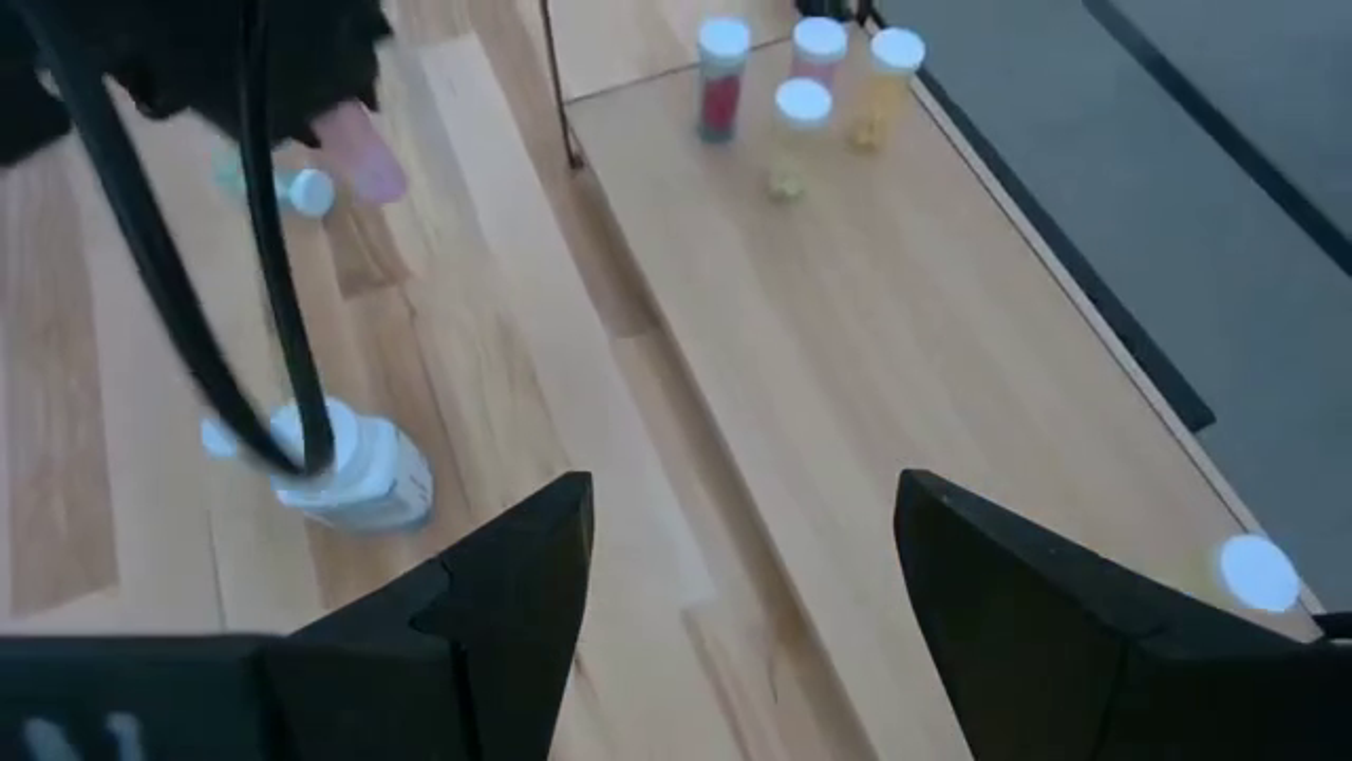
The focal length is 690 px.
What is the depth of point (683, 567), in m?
0.337
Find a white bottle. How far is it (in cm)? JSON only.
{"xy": [368, 497], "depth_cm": 28.6}
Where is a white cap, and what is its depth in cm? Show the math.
Pixel: (799, 96)
Edge pixels: (776, 104), (831, 104)
Span in the image = 831 - 776 = 55 px
Physical span ≈ 2.6 cm
Depth = focal length · physical span / span in the image = 690 · 2.6 / 55 = 32.6 cm
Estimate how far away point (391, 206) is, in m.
0.421
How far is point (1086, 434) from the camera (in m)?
0.321
